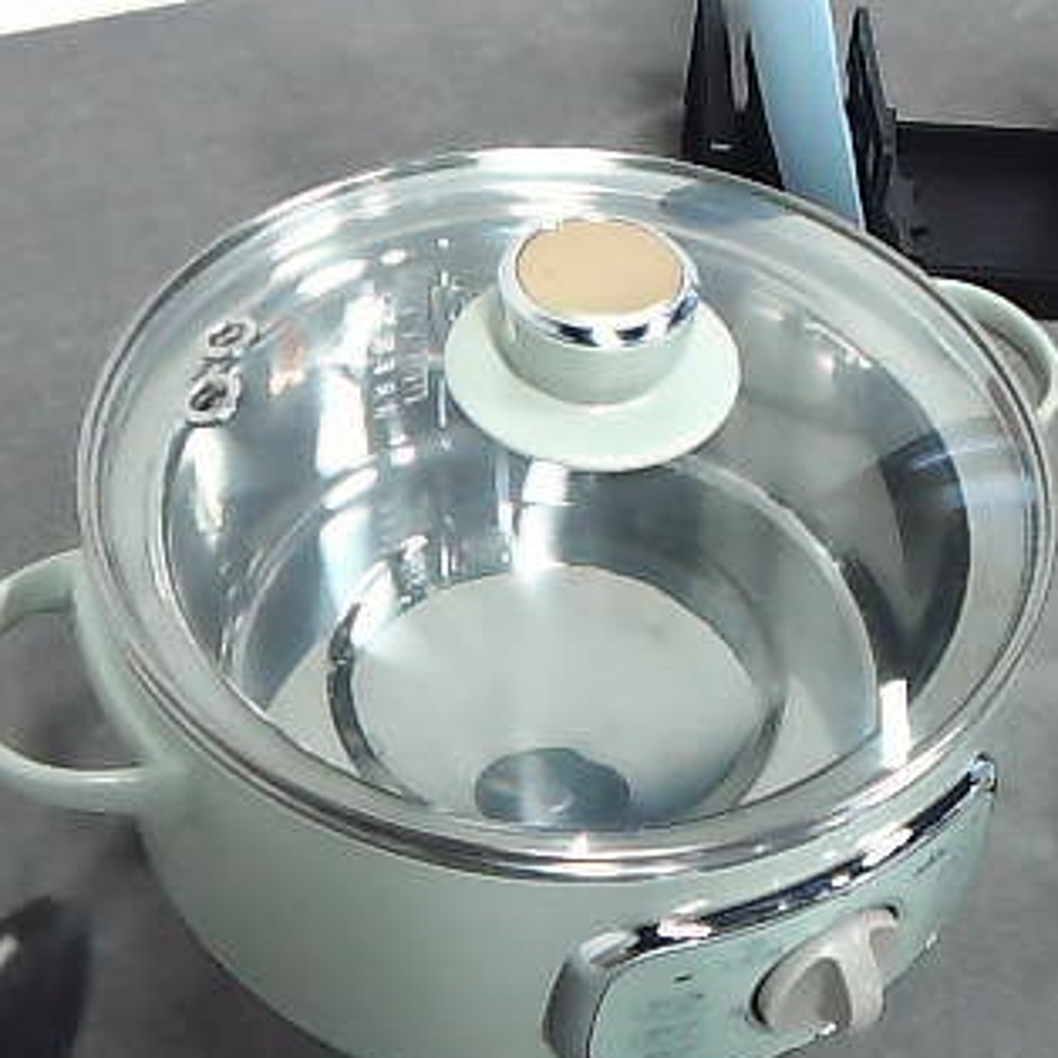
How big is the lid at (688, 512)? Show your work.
Real size ≈ 23.8 cm
Endpoints: (82, 512), (1046, 512)
Apparent size = 1046 - 82 = 964 px
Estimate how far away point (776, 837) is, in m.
0.334
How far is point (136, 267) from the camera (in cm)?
63.9
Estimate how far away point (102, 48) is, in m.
0.741
